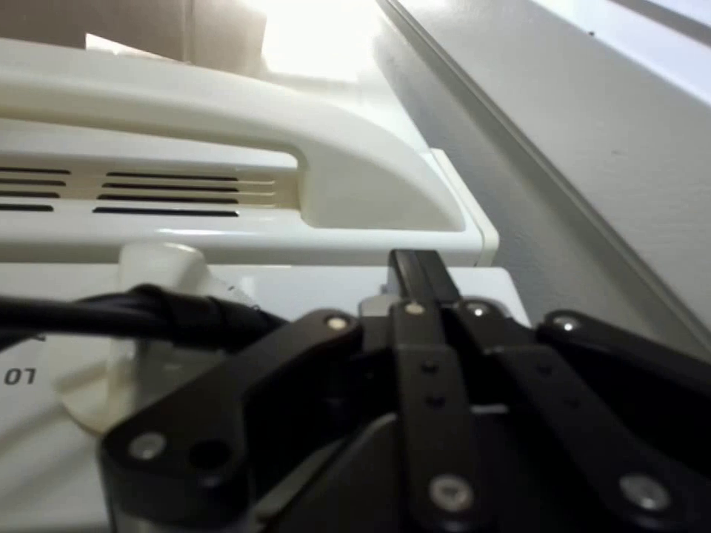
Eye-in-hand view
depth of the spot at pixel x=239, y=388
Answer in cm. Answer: 9.4 centimeters
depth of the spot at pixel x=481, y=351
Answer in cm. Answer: 11.2 centimeters
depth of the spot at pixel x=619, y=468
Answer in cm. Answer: 7.4 centimeters
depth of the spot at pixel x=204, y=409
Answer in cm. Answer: 8.8 centimeters
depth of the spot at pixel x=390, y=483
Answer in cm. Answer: 7.6 centimeters
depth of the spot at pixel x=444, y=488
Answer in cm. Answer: 7.0 centimeters
